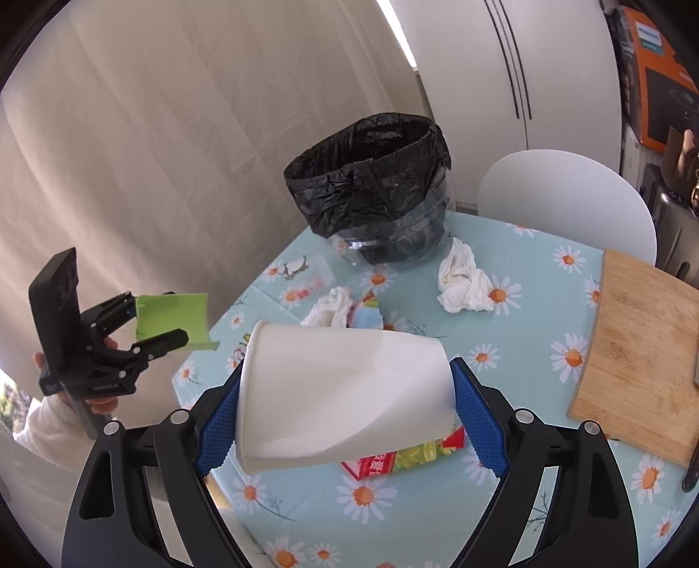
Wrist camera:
does the spot at pixel column 419, row 127 sit further than 0.2 m away from the lens
=> yes
How far away does the spot at pixel column 352, row 251 sit from the point where this was shot?
=> 0.384 m
What's the distance to the spot at pixel column 493, row 295 from the camera position?
=> 0.316 m
I want to know how far the spot at pixel column 201, row 116 is from the camera.
=> 0.510 m
Camera-to-spot at pixel column 551, row 410 range?
=> 0.198 m
Checking: how far is the spot at pixel column 480, row 147 from my camera right now?
=> 1.149 m
Guess how far the spot at pixel column 230, row 313 is from the lens.
=> 0.526 m
